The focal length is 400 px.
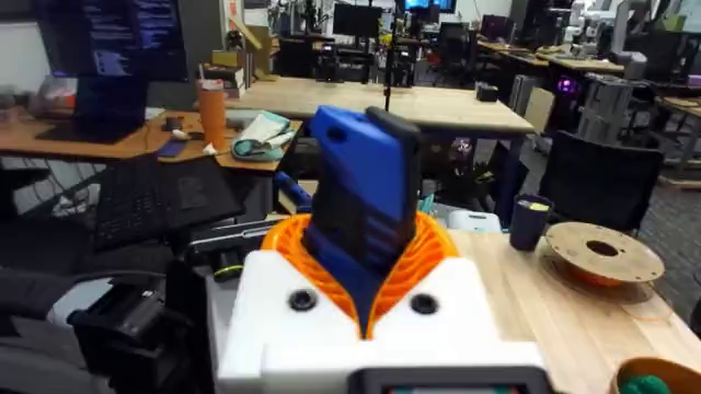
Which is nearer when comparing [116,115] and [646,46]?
[116,115]

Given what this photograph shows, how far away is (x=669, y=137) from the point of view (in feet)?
12.22

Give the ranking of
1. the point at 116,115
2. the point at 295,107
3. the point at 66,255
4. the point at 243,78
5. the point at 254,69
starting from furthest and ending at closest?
the point at 254,69 > the point at 243,78 > the point at 295,107 > the point at 116,115 > the point at 66,255

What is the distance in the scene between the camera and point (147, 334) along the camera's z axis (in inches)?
12.84

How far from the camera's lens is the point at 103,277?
37.2 centimetres

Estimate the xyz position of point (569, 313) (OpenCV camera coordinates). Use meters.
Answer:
(0.361, 0.207, 0.676)

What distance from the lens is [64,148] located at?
150.6 cm

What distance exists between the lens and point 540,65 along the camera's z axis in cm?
470.0

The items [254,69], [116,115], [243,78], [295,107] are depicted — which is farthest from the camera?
[254,69]

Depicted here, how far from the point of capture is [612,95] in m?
3.37

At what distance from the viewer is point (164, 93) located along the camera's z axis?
83.52 inches

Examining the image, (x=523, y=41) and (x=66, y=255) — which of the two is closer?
(x=66, y=255)

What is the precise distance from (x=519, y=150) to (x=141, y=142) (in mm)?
1869

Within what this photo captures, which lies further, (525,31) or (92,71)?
(525,31)

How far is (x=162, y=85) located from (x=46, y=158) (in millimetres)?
781

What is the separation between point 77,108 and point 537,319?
2.04m

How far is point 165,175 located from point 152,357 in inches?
32.07

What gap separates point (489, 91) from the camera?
2756mm

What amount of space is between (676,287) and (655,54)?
2.60 metres

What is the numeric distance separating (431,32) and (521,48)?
4.408ft

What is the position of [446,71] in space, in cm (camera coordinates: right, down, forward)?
(137.5, -180.8, 604.6)

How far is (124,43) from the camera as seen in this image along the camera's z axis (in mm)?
1796

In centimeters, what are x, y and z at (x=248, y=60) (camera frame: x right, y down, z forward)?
(-73.0, -89.2, 273.3)
